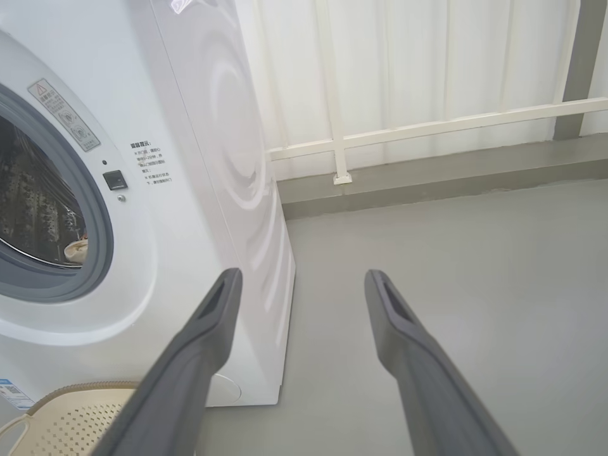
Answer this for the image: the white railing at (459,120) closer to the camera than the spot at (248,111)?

No.

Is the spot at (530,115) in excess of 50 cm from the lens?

Yes.

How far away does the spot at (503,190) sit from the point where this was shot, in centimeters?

120.5 cm.

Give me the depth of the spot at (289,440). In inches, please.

20.3 in.

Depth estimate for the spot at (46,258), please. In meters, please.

0.530 m.

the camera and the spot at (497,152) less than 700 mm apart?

No.

